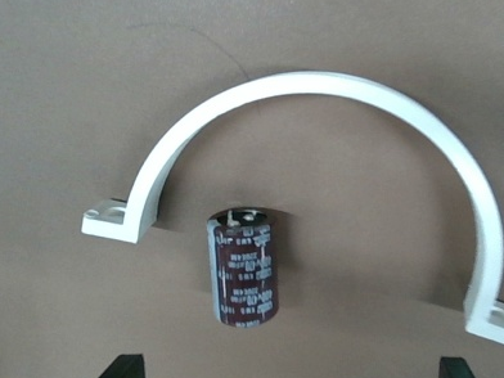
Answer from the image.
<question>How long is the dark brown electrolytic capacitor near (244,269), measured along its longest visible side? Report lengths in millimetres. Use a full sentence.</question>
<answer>A ruler laid along the dark brown electrolytic capacitor near (244,269) would read about 53 mm.</answer>
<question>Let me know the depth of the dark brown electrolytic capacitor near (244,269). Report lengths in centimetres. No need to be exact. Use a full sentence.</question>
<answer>The distance between the lens and the dark brown electrolytic capacitor near (244,269) is 21 cm.</answer>
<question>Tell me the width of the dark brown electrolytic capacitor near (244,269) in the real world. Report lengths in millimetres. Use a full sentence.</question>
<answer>The span of the dark brown electrolytic capacitor near (244,269) from edge to edge is 27 mm.</answer>
